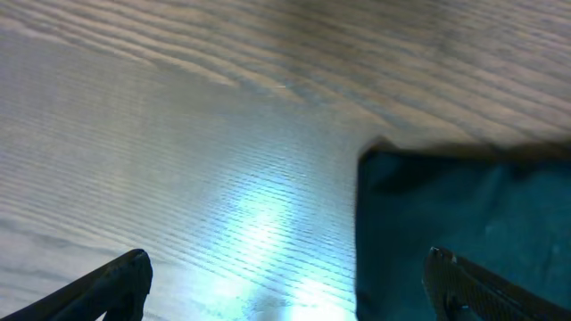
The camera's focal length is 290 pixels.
my fingertips and the black fabric at column 483, row 209: how far apart?
Answer: About 23 centimeters.
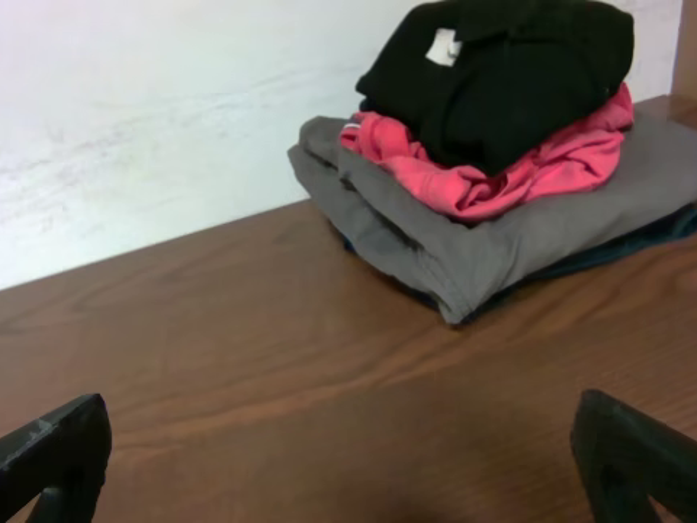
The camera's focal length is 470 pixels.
my fingertips and the dark cloth at column 536, row 73: how far apart?
Answer: About 31 centimeters.
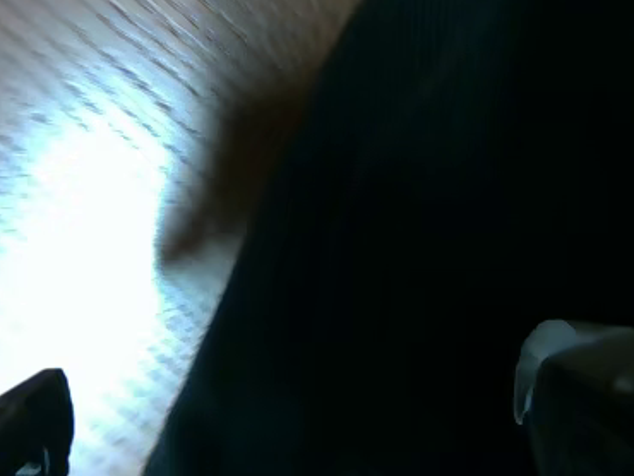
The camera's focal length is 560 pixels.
my fingertips and the black fabric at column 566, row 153: how far apart?
Answer: About 7 centimeters.
